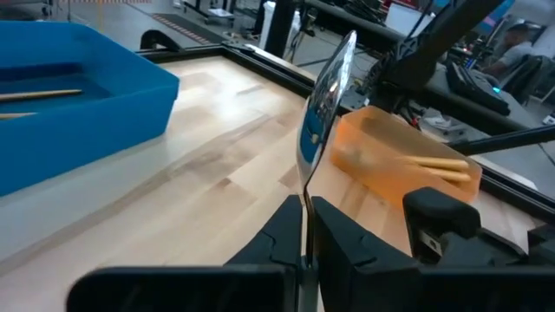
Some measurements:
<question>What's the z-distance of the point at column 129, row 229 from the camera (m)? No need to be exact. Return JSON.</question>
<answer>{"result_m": 0.22}</answer>
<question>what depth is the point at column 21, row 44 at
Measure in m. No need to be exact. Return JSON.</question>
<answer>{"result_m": 0.32}</answer>
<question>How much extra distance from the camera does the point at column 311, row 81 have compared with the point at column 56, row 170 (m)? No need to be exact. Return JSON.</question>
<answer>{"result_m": 0.38}</answer>
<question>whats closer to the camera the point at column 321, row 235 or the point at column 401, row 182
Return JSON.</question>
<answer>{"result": "point at column 321, row 235"}</answer>
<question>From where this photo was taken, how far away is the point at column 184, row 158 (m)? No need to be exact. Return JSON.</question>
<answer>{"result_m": 0.31}</answer>
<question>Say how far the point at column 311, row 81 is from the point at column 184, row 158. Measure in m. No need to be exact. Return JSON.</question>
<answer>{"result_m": 0.39}</answer>
